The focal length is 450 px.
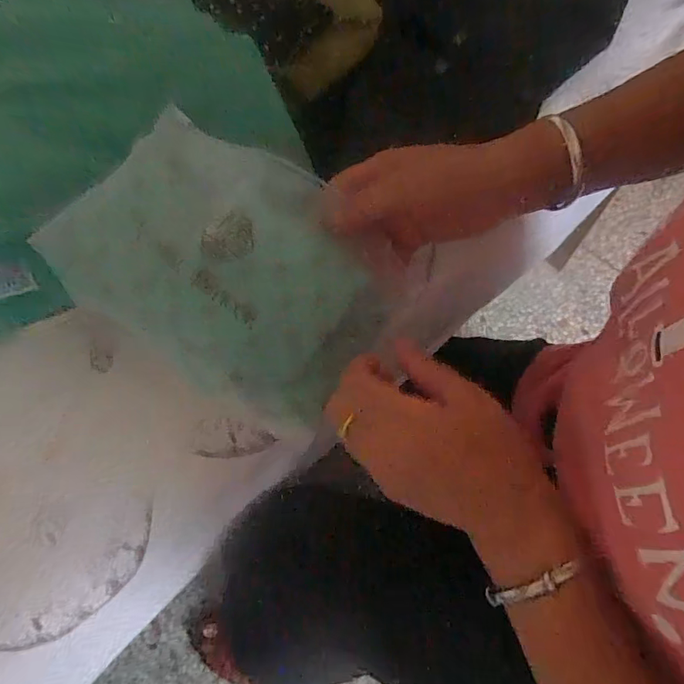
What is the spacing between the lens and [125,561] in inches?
11.34

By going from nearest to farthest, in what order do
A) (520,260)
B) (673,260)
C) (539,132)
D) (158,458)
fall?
(673,260), (539,132), (158,458), (520,260)

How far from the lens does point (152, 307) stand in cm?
28.0

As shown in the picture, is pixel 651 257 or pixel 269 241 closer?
pixel 651 257

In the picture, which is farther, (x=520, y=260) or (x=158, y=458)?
(x=520, y=260)

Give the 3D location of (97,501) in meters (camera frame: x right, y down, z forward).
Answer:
(-0.160, 0.104, 0.294)

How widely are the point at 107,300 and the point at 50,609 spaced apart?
7.49 inches

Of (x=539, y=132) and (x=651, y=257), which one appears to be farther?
(x=539, y=132)

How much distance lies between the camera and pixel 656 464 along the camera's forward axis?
174 mm

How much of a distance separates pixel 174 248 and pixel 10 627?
243 millimetres

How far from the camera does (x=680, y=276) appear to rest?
0.196m

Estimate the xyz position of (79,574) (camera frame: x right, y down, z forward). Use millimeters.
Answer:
(-163, 144, 279)

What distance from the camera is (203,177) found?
29.5 centimetres

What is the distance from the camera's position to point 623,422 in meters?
0.204

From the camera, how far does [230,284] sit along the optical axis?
28.2 centimetres

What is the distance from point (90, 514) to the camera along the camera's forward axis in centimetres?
29.0

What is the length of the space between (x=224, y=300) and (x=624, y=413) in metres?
0.223

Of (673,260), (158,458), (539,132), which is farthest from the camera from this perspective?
(158,458)

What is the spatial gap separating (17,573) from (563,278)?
1069 mm

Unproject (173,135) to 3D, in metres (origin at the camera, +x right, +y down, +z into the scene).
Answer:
(-0.121, -0.149, 0.325)

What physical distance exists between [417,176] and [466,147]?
35 mm

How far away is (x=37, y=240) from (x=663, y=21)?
707mm

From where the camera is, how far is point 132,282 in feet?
0.923
